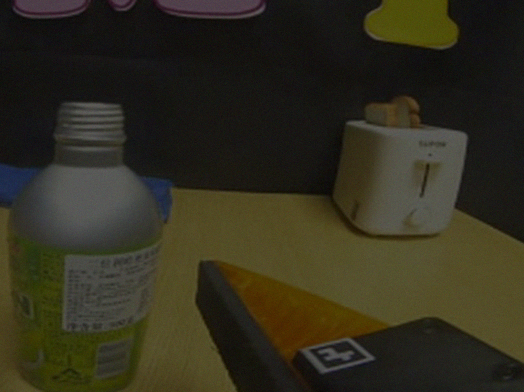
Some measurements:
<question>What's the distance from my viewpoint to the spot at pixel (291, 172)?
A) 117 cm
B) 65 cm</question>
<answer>B</answer>
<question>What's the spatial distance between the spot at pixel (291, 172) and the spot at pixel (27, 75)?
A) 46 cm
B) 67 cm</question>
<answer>A</answer>
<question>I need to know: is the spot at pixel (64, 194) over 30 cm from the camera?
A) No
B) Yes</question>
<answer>A</answer>
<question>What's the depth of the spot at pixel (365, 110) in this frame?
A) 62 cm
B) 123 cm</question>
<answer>A</answer>
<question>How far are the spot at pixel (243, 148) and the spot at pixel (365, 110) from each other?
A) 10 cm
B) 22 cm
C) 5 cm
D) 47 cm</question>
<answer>B</answer>
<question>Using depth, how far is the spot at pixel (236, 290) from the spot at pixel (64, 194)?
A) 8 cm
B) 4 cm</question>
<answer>A</answer>
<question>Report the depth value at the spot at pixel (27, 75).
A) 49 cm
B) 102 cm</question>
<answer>A</answer>
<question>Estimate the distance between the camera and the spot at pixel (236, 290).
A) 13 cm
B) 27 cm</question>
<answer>A</answer>
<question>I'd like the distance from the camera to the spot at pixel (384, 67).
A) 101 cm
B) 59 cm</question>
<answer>B</answer>
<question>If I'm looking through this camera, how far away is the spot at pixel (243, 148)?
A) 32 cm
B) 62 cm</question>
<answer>B</answer>
